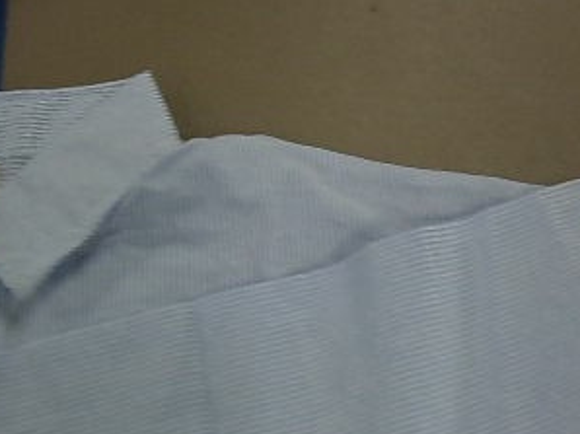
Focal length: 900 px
what is distance of the spot at pixel (324,285) to the camera
[A] 61.6 inches [B] 15.4 inches [C] 30.8 inches [D] 7.7 inches
[B] 15.4 inches
If you stretched a string from the spot at pixel (324,285) straight to the spot at pixel (473,117), how long would it be?
[A] 6.6 inches [B] 4.4 inches [C] 2.9 inches
[B] 4.4 inches
What's the distance to the spot at pixel (473,117) from the camera position?
[A] 104.7 inches [B] 57.0 inches [C] 31.0 inches [D] 16.9 inches
[D] 16.9 inches
Give the depth of the spot at pixel (421,160) relative to the camera.
[A] 162.8 inches [B] 16.5 inches [C] 35.3 inches [D] 75.8 inches
[B] 16.5 inches
The spot at pixel (310,289) — depth?
[A] 29.3 inches [B] 4.2 inches [C] 8.0 inches [D] 15.3 inches
[D] 15.3 inches
depth of the spot at pixel (380,285)
[A] 15.4 inches [B] 9.9 inches [C] 23.9 inches [D] 6.4 inches
[A] 15.4 inches
